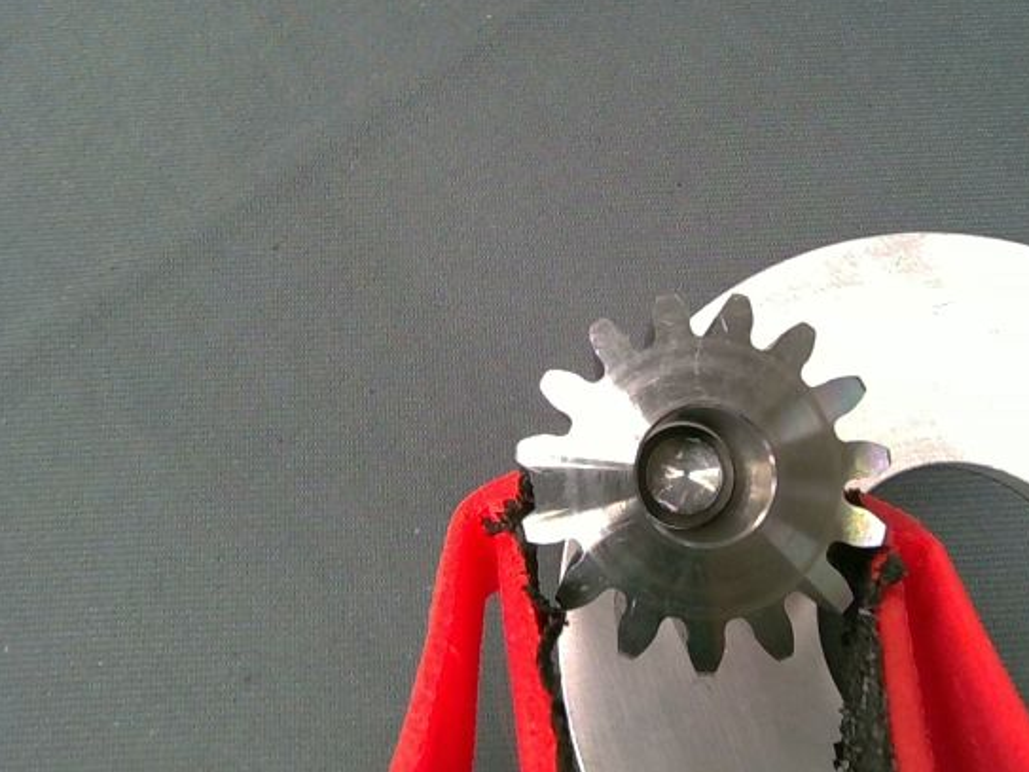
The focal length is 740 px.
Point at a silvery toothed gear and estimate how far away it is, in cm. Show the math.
Location: (698, 475)
Endpoints: (700, 337), (708, 671)
Size in the image = √((708 - 700)² + (671 - 337)²) = 334 px
Physical size ≈ 3.5 cm
Depth = focal length × physical size / size in the image = 740 × 3.5 / 334 = 7.8 cm
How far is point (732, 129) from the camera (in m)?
0.152
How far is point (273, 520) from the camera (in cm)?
13.2
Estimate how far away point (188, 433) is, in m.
0.136
